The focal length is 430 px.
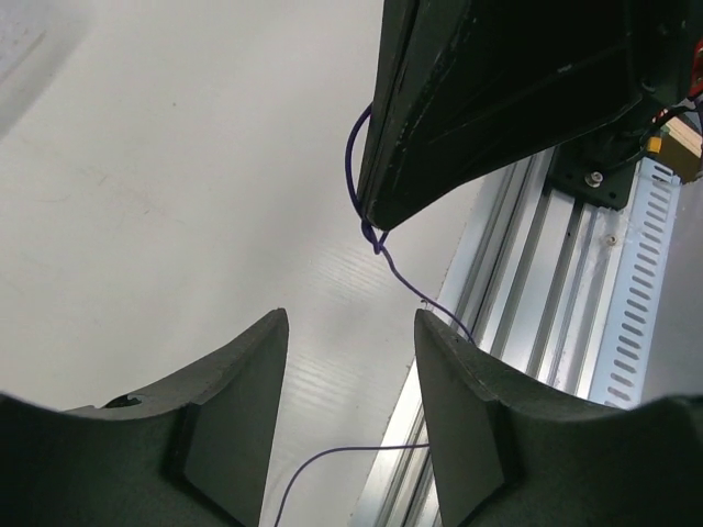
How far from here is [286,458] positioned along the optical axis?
273 mm

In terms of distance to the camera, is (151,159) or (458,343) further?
(151,159)

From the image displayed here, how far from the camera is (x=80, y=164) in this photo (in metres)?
0.321

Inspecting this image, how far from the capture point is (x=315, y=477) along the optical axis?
0.272 m

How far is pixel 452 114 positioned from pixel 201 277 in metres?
0.242

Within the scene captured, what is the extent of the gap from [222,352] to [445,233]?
264mm

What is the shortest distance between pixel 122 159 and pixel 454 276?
0.269 m

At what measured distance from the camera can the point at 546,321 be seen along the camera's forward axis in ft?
1.077

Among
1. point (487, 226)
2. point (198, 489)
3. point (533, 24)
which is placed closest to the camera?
point (198, 489)

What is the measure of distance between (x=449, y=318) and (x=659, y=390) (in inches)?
6.67

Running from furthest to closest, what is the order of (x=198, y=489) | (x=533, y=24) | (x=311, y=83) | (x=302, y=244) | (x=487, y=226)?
(x=311, y=83), (x=487, y=226), (x=302, y=244), (x=533, y=24), (x=198, y=489)

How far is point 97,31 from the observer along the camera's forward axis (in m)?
0.363

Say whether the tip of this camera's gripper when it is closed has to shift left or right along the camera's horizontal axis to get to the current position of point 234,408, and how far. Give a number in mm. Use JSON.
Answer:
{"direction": "left", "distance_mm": 22}

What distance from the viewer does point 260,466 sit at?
0.109m

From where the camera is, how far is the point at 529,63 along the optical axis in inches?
3.90

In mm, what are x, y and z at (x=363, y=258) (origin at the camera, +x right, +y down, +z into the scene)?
(7, -9, 324)

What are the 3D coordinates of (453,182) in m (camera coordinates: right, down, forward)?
(0.030, -0.026, 0.130)

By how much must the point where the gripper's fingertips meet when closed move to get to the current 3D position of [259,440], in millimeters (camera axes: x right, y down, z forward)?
(-22, 25, -43)

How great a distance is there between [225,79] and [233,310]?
0.201m

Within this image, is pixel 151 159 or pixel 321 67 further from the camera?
pixel 321 67

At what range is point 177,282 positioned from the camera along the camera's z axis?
0.301 metres

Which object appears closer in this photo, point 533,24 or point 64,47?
point 533,24

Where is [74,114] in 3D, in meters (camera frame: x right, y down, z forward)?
(-0.220, -0.122, 0.334)

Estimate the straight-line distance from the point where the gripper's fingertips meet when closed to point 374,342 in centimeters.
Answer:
15.9

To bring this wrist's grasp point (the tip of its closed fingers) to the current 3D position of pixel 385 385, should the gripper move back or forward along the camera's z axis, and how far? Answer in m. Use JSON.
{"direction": "forward", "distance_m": 0.146}

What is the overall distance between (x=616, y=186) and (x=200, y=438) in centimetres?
40.1

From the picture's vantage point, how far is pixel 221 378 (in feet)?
0.284
